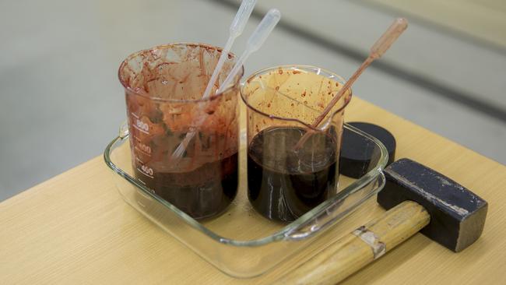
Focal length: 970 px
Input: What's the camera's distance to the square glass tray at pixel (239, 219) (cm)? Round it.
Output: 90 cm or so.
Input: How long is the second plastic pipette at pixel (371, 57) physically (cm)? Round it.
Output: Looks like 14 cm.
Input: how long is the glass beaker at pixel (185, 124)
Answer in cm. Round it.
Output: That's around 16 cm.
